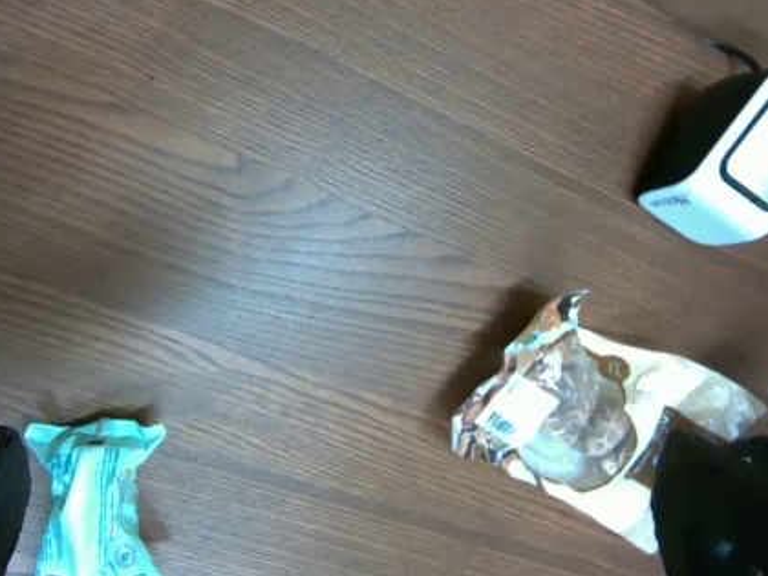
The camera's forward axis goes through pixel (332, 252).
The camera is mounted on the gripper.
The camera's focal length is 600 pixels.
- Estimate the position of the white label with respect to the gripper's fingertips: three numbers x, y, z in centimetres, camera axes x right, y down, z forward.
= (12.9, 7.2, 30.9)
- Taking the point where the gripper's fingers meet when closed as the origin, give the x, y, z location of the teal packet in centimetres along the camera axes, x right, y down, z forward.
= (-13.8, 8.2, 24.4)
